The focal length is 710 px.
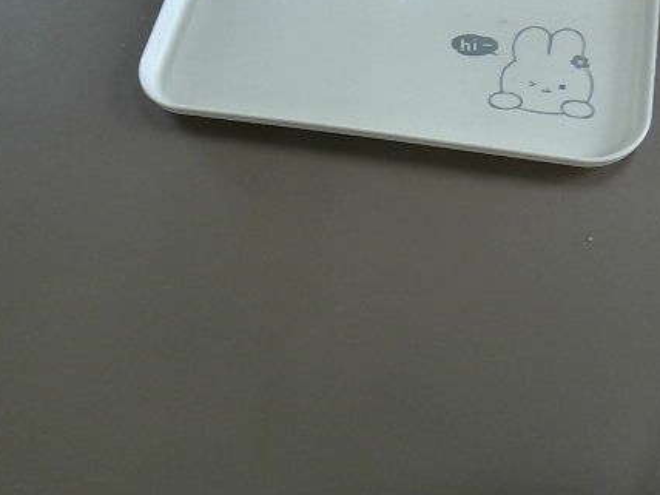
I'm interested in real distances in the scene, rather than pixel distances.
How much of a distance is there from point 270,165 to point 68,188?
4.90 inches

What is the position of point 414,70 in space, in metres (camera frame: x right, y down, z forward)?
(0.051, -0.108, 0.434)

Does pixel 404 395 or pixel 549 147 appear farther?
pixel 549 147

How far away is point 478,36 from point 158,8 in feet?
0.710

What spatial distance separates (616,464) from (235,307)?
207mm

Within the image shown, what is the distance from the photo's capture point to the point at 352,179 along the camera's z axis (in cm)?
41.1

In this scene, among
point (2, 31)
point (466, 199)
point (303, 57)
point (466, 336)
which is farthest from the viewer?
point (2, 31)

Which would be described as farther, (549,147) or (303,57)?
(303,57)

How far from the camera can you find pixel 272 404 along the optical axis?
0.365m

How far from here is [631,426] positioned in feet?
1.094

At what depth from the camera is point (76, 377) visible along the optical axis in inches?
15.28

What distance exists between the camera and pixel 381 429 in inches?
13.84

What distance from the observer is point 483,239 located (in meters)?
0.384

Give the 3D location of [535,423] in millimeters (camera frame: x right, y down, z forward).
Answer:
(100, 85, 341)

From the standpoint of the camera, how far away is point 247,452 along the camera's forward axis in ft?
1.173

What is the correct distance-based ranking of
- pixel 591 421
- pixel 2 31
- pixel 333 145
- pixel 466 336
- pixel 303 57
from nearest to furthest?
pixel 591 421, pixel 466 336, pixel 333 145, pixel 303 57, pixel 2 31

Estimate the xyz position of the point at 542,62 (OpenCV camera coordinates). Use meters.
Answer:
(0.127, -0.111, 0.421)

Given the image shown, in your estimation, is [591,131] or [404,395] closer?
[404,395]

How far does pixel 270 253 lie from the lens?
0.400 meters

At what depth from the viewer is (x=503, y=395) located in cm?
34.9

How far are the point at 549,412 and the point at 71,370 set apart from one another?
0.251 metres

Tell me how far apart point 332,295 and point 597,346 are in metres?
0.139

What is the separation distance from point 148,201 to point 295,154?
91mm
